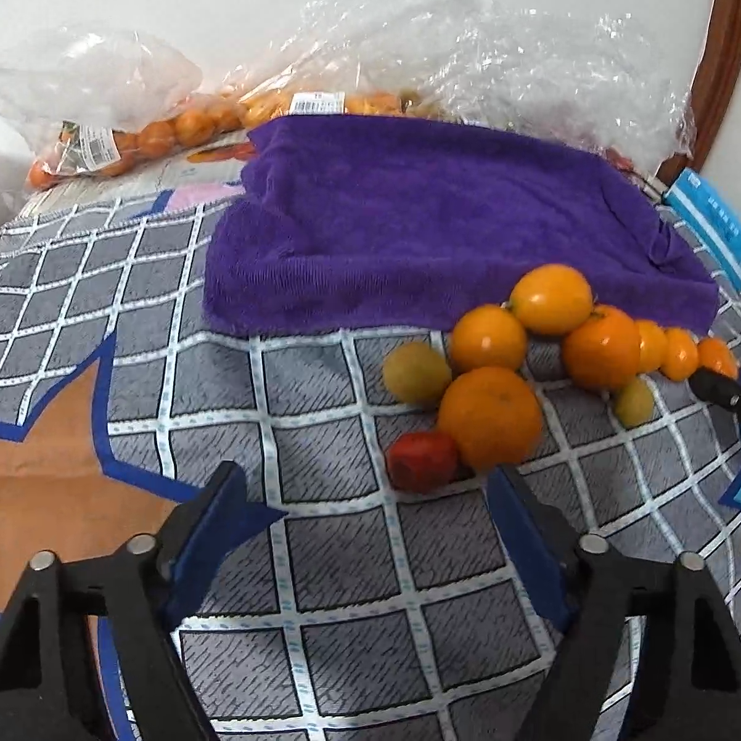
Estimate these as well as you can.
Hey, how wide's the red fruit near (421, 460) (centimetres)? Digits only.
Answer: 2.6
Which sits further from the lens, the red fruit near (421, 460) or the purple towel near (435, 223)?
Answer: purple towel
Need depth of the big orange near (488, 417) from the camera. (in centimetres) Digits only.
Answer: 12.9
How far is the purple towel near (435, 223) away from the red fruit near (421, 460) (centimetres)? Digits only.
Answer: 16.5
